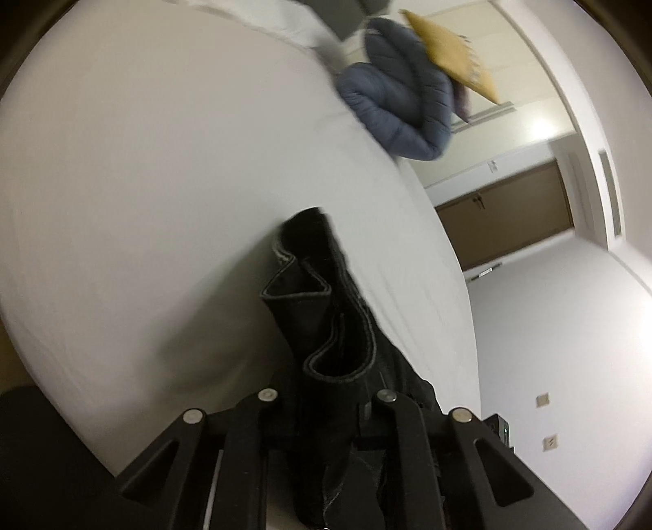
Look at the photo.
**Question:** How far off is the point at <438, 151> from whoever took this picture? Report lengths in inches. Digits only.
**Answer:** 29.2

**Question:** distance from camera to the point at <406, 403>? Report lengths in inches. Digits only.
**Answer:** 2.8

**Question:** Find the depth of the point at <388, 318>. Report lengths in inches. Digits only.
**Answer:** 13.7

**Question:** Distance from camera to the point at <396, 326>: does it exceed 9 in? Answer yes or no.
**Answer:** yes

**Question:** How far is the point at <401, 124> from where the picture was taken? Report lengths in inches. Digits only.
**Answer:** 28.6

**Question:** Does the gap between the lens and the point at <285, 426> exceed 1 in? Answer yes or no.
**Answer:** yes

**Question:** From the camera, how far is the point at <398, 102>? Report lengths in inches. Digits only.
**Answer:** 28.0

